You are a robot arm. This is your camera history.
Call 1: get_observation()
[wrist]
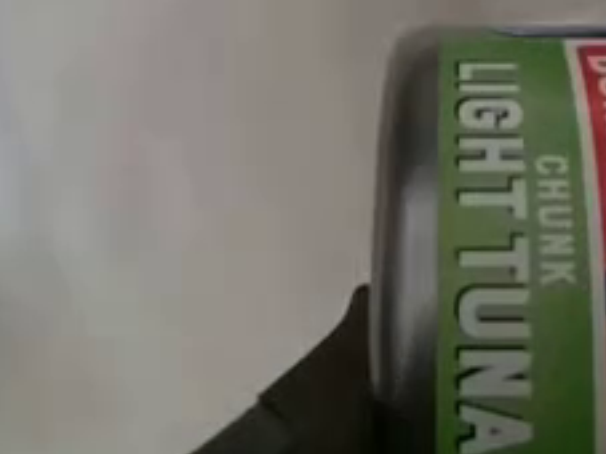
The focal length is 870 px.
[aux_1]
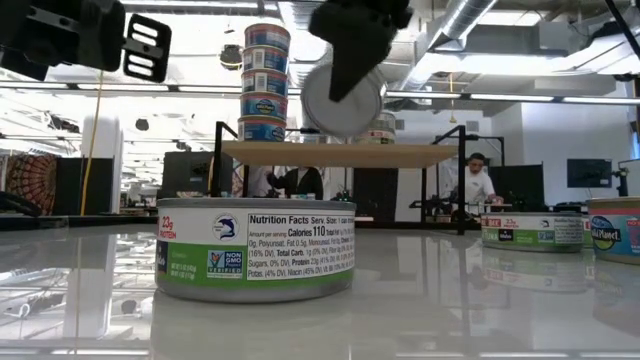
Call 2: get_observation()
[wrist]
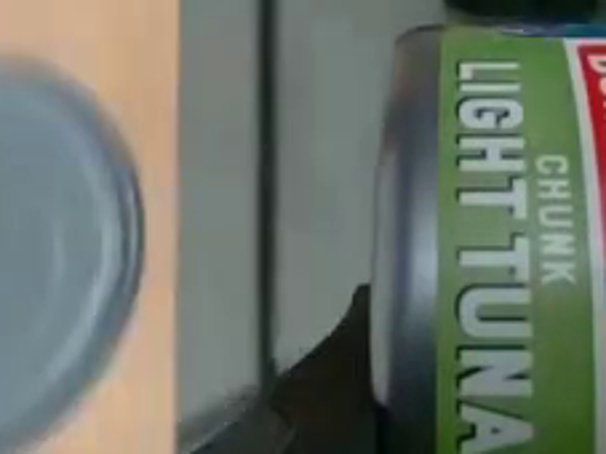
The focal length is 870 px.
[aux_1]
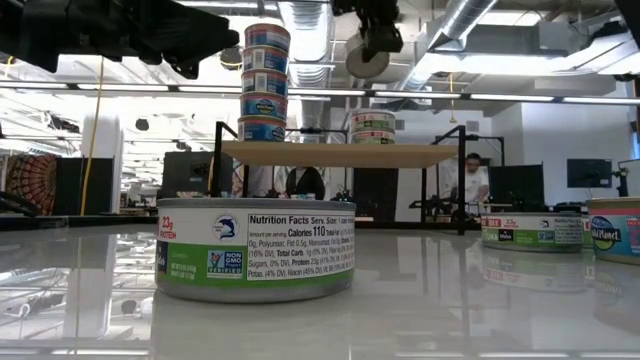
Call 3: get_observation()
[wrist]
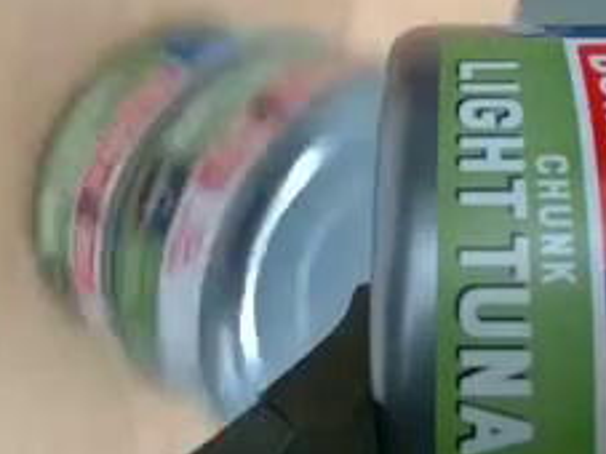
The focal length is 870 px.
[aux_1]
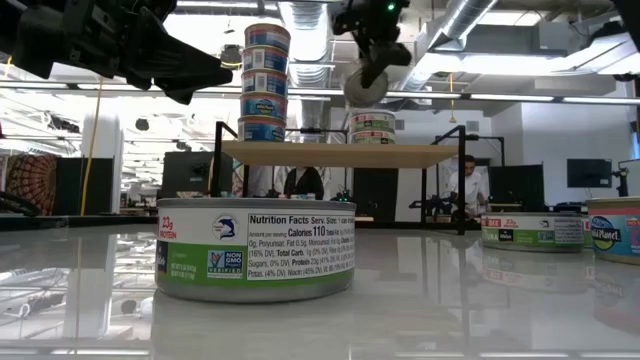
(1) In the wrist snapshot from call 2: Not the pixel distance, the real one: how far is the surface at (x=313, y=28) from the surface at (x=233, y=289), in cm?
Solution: approx. 64.2 centimeters
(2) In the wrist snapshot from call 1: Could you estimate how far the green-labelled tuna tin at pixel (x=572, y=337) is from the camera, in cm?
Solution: approx. 7.6 centimeters
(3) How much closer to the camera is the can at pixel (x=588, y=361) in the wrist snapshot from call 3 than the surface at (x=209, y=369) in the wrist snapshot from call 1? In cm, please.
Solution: 19.1 centimeters
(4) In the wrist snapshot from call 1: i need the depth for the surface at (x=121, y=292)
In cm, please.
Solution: approx. 25.4 centimeters
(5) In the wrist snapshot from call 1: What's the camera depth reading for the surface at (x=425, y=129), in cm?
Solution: approx. 8.9 centimeters
